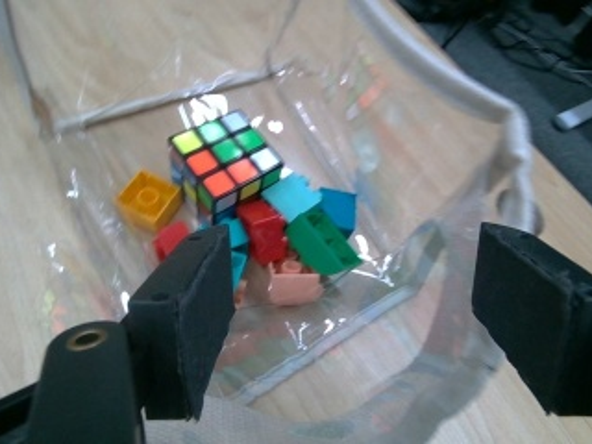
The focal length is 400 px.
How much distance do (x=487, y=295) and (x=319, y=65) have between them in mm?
364

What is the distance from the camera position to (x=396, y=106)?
1.319 feet

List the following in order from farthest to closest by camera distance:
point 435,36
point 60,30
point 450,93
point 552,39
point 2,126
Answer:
point 552,39 > point 435,36 > point 60,30 > point 2,126 > point 450,93

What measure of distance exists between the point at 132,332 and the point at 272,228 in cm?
20.0

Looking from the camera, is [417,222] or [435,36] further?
[435,36]

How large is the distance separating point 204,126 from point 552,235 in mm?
323

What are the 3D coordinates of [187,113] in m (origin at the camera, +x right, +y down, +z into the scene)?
(-0.091, -0.092, 0.347)

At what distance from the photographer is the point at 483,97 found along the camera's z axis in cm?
11.8

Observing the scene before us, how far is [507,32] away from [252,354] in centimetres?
192.7

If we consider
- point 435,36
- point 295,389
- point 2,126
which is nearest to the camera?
point 295,389

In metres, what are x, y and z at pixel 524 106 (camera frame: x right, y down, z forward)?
(0.874, -0.443, 1.484)

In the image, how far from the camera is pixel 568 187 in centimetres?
39.7

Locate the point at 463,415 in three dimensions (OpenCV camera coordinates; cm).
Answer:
(11.7, 13.5, 27.3)

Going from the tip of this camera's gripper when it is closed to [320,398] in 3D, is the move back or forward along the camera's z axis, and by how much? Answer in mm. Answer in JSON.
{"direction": "forward", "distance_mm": 150}

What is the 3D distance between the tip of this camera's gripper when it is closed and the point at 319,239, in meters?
0.149

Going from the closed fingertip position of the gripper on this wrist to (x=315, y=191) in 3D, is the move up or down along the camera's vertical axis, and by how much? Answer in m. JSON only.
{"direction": "up", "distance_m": 0.028}

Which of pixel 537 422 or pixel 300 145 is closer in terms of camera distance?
pixel 537 422

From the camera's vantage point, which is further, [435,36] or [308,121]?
[435,36]

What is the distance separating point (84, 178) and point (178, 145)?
3.60 inches

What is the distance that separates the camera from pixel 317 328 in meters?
0.280

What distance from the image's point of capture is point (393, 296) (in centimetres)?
29.9

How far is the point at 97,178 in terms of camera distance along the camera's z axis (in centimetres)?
30.4

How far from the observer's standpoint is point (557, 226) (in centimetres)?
36.9

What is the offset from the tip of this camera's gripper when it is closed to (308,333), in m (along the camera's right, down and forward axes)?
(-0.007, 0.070, 0.165)

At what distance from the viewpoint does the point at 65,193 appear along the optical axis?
29.4 centimetres

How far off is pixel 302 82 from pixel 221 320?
13.46 inches

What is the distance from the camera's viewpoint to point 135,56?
14.49 inches
